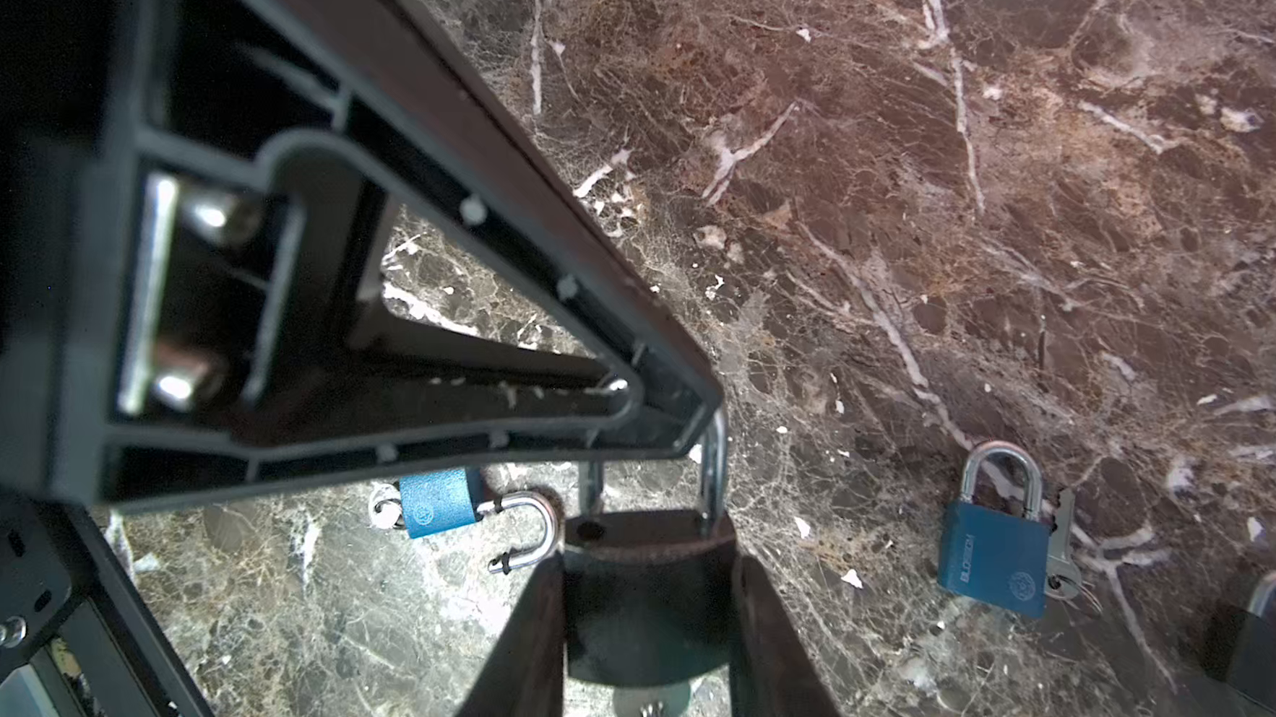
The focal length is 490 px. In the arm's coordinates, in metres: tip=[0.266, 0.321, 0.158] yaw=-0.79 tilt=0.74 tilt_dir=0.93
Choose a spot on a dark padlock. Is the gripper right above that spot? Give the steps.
Dark padlock: pixel (649, 611)
Spot straight below the gripper: (636, 584)
Offset right in the image: about 0.004 m
Offset up in the image: about -0.001 m
Image right, in the arm's axes = (cos(yaw), sin(yaw)) = (cos(-0.79), sin(-0.79)) = (0.704, -0.710)
Image up, in the arm's axes = (-sin(yaw), cos(yaw)) = (0.710, 0.704)
Move = offset right * image right + offset up * image up = 0.004 * (0.704, -0.710) + (-0.001) * (0.710, 0.704) = (0.002, -0.004) m
New position = tip + move = (0.266, 0.321) + (0.002, -0.004) = (0.268, 0.317) m
Length of the move = sqrt(0.002^2 + (-0.004)^2) = 0.004 m
Lined up (within 0.02 m)? 0.004 < 0.02, so yes
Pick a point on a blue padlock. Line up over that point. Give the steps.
Blue padlock: pixel (991, 569)
Spot straight below the gripper: (636, 584)
Offset right in the image: about 0.129 m
Offset up in the image: about -0.021 m (as if seen from straight overhead; perspective puts the point's pixel above the landing spot)
Image right, in the arm's axes = (cos(yaw), sin(yaw)) = (cos(-0.79), sin(-0.79)) = (0.704, -0.710)
Image up, in the arm's axes = (-sin(yaw), cos(yaw)) = (0.710, 0.704)
Move = offset right * image right + offset up * image up = 0.129 * (0.704, -0.710) + (-0.021) * (0.710, 0.704) = (0.076, -0.106) m
New position = tip + move = (0.266, 0.321) + (0.076, -0.106) = (0.342, 0.215) m
Length of the move = sqrt(0.076^2 + (-0.106)^2) = 0.130 m
Already lined up (within 0.02 m)? 0.130 >= 0.02, so no
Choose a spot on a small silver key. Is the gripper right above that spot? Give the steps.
Small silver key: pixel (1063, 575)
Spot straight below the gripper: (636, 584)
Offset right in the image: about 0.161 m
Offset up in the image: about -0.023 m
Image right, in the arm's axes = (cos(yaw), sin(yaw)) = (cos(-0.79), sin(-0.79)) = (0.704, -0.710)
Image up, in the arm's axes = (-sin(yaw), cos(yaw)) = (0.710, 0.704)
Move = offset right * image right + offset up * image up = 0.161 * (0.704, -0.710) + (-0.023) * (0.710, 0.704) = (0.097, -0.131) m
New position = tip + move = (0.266, 0.321) + (0.097, -0.131) = (0.363, 0.190) m
Length of the move = sqrt(0.097^2 + (-0.131)^2) = 0.163 m
Lined up (within 0.02 m)? 0.163 >= 0.02, so no
